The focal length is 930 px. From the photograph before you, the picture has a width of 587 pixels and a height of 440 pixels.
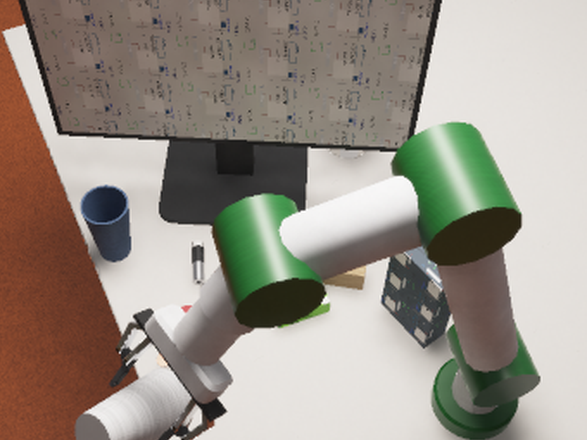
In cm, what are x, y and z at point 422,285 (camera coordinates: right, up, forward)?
(16.2, -8.3, 118.4)

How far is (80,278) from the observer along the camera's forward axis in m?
2.20

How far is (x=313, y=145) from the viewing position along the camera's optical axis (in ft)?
4.42

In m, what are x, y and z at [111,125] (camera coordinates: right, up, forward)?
(-0.260, 0.136, 1.328)

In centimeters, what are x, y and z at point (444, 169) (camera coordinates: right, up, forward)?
(12.2, 4.1, 76.4)

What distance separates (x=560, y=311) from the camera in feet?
4.33

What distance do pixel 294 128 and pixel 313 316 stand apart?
265 mm

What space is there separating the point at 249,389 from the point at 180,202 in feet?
1.04

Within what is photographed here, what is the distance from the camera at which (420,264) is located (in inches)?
45.96

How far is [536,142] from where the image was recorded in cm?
148.9

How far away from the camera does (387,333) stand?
4.238ft

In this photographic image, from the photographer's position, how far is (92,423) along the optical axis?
93.8 cm

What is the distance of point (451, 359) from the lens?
4.056 ft

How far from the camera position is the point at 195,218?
1381 mm
